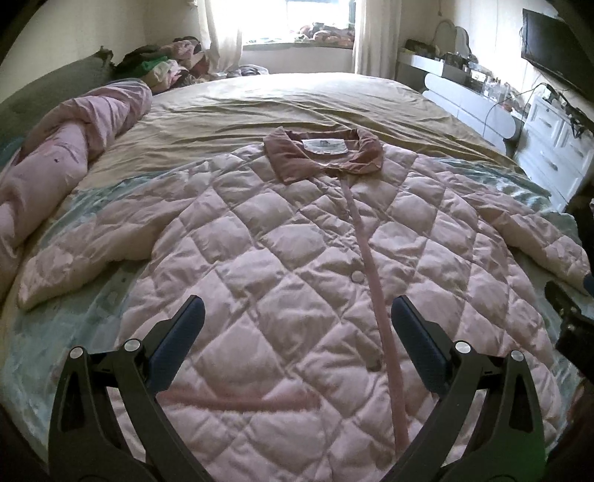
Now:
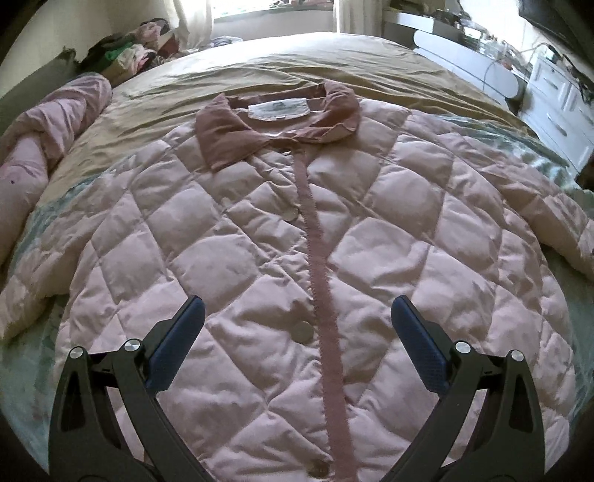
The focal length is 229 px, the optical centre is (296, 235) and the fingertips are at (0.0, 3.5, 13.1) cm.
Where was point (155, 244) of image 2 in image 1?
[244, 225]
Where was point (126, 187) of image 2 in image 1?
[208, 184]
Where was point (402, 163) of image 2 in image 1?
[410, 190]
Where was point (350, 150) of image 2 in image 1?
[377, 180]
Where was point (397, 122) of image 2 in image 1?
[407, 163]
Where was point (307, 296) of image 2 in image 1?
[359, 257]
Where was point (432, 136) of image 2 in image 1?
[431, 173]
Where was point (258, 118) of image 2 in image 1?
[311, 151]
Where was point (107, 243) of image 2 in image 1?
[197, 221]
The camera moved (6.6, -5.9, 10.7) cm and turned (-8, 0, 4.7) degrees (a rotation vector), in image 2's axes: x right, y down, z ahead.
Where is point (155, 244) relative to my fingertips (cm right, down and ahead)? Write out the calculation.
Match in image 1: (244, 225)
Lens distortion: too large to triangulate
Depth by eye ≈ 19.1 cm
Right of the camera ≈ -13.7 cm
Down from the camera ≈ 0.8 cm
Offset = (right, down, depth) − fingertips = (-13.7, 0.8, 19.1) − (0.0, 3.5, 13.1) = (-13.7, -2.7, 6.0) cm
Would closing now pinch that exact spot? no
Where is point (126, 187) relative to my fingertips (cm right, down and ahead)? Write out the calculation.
Match in image 1: (208, 184)
Lens distortion: too large to triangulate
Depth by eye ≈ 23.3 cm
Right of the camera ≈ -22.3 cm
Down from the camera ≈ -6.3 cm
Offset = (right, down, depth) − fingertips = (-22.3, -6.3, 23.3) − (0.0, 3.5, 13.1) = (-22.3, -9.8, 10.2) cm
Would closing now pinch that exact spot? no
